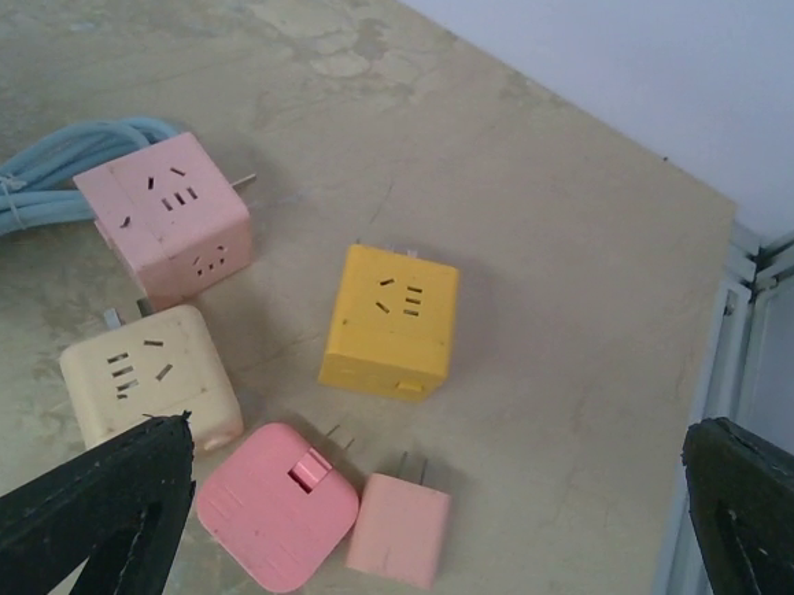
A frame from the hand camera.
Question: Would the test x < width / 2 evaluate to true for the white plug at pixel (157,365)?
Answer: yes

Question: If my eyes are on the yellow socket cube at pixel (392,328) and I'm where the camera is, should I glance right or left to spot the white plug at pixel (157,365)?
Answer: left

